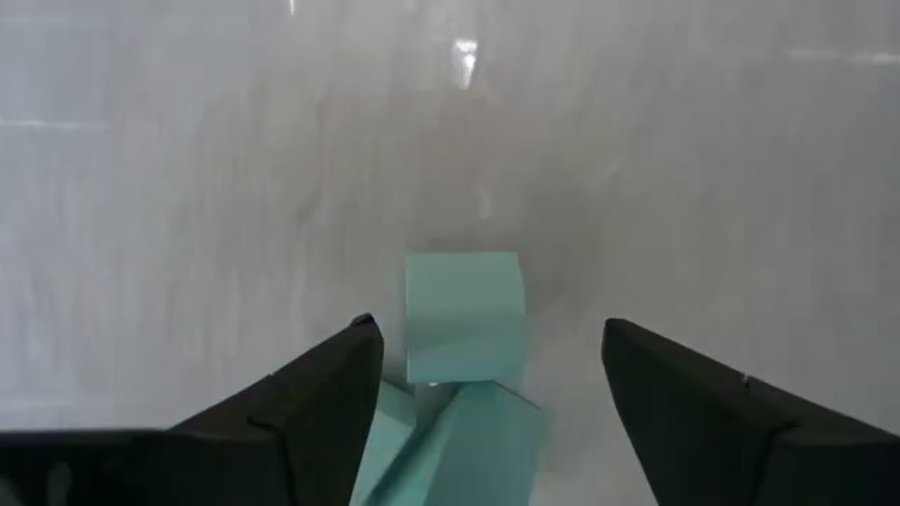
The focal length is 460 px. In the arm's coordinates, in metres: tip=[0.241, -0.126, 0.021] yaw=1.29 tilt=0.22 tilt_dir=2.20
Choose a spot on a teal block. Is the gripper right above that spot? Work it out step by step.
Teal block: at (467, 331)
Going straight down, the gripper lands at: (495, 335)
Gap right in the image ≈ -0.007 m
Gap up in the image ≈ 0.002 m
Image right, in the arm's axes = (cos(yaw), sin(yaw)) = (cos(1.29), sin(1.29)) = (0.277, 0.961)
Image up, in the arm's axes = (-sin(yaw), cos(yaw)) = (-0.961, 0.277)
Move = gap right · image right + gap up · image up = -0.007 · (0.277, 0.961) + 0.002 · (-0.961, 0.277) = (-0.004, -0.006) m
Target = tip + move = (0.241, -0.126) + (-0.004, -0.006) = (0.237, -0.132) m
Length of the move = √((-0.004)² + (-0.006)²) = 0.007 m
Lined up (within 0.02 m)? 0.007 < 0.02, so yes
